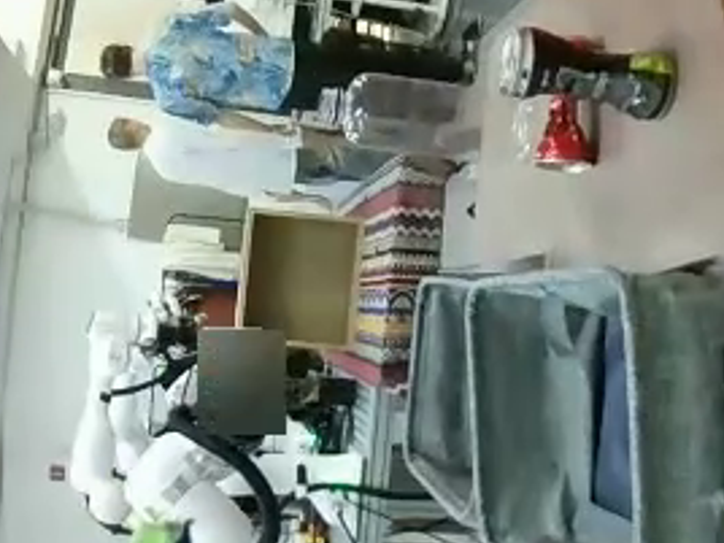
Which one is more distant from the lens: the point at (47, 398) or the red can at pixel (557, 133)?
The point at (47, 398)

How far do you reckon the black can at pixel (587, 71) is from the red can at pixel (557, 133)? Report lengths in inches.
6.8 inches

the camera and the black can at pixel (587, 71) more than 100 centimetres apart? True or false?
False

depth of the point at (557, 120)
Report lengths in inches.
33.6 inches

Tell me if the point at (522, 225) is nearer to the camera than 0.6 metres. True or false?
False

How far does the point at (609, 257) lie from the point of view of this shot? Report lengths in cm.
80.3 centimetres

